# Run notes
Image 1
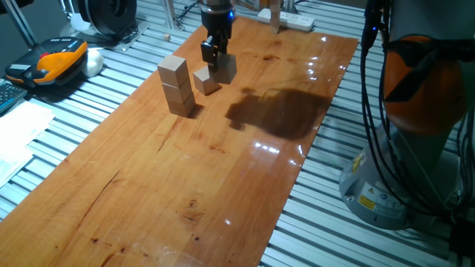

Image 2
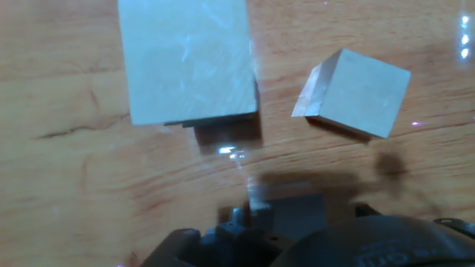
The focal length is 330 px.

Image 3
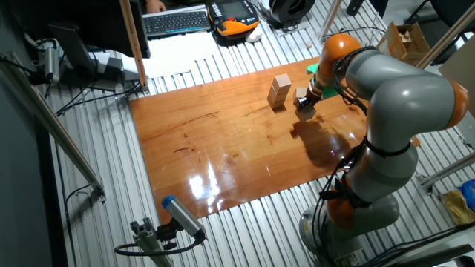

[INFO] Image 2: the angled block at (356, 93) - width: 6 cm.
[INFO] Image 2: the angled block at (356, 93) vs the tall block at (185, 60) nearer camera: The tall block.
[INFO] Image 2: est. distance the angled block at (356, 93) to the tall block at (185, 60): 17 cm.
